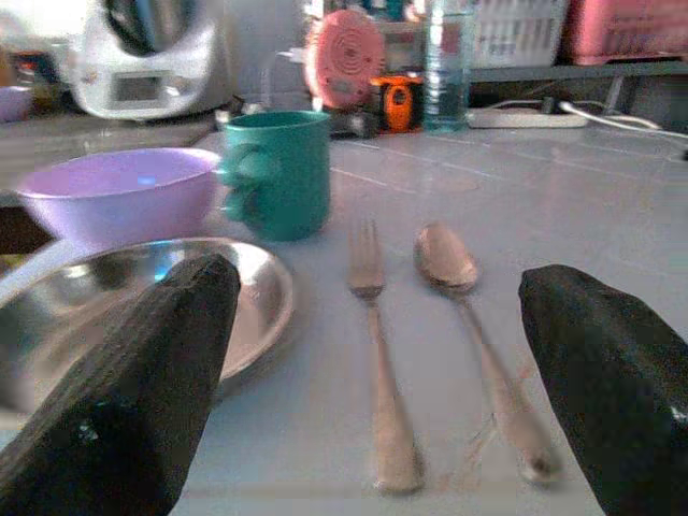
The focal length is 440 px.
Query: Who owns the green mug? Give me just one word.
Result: Unknown
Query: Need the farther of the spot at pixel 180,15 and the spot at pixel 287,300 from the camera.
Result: spot at pixel 180,15
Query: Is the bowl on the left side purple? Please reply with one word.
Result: Yes
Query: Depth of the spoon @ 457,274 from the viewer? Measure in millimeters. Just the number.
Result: 274
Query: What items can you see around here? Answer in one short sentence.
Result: I can see a fork, a spoon, a metal plate or dish, a purple bowl, a green mug, a clear bottle, a pink round device and some baskets.
